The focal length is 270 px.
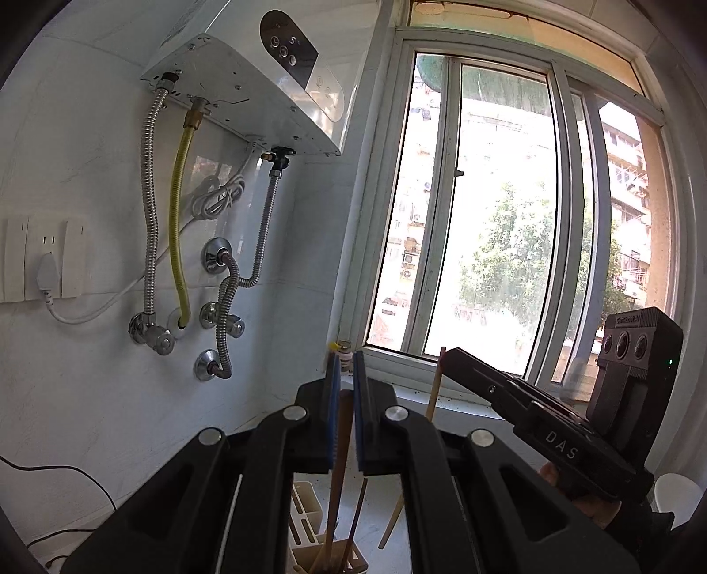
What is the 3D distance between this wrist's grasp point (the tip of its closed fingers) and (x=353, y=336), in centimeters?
54.3

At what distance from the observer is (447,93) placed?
22.90 inches

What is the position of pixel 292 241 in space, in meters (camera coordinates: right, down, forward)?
(-0.135, -0.132, 0.628)

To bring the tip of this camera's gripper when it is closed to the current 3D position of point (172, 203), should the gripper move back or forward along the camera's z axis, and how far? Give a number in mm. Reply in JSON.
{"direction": "forward", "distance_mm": 146}

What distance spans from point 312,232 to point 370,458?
1.923 ft

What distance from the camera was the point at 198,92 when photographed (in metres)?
0.23

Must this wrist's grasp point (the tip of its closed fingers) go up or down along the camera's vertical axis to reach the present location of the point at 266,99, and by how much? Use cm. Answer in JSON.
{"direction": "up", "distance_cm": 27.8}

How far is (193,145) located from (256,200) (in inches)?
7.45

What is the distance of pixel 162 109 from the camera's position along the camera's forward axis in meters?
0.23

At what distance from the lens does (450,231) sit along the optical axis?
630 millimetres

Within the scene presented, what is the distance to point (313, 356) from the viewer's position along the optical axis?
24.84 inches

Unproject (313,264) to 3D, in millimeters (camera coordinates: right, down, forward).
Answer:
(-81, -73, 615)

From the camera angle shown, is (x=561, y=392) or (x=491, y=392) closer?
(x=491, y=392)

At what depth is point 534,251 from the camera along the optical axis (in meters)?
0.56

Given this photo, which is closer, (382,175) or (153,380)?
(153,380)

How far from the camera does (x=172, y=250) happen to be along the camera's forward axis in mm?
299

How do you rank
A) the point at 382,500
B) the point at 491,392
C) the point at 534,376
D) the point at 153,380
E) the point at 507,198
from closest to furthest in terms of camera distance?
the point at 491,392
the point at 153,380
the point at 382,500
the point at 534,376
the point at 507,198

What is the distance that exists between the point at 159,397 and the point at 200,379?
99 mm

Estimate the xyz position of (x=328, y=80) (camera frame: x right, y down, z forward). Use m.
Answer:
(-0.032, -0.323, 0.310)

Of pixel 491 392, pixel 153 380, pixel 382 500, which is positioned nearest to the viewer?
pixel 491 392

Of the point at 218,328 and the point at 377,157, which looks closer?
the point at 218,328

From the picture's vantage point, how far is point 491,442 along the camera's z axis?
0.06 metres

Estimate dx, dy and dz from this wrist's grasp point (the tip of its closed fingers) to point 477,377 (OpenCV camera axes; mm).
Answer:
(76, 13, 13)

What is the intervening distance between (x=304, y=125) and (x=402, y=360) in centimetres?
54.1

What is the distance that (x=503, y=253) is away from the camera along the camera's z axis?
0.59 m

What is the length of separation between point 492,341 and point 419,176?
0.46 m

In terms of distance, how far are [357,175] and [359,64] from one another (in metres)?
0.26
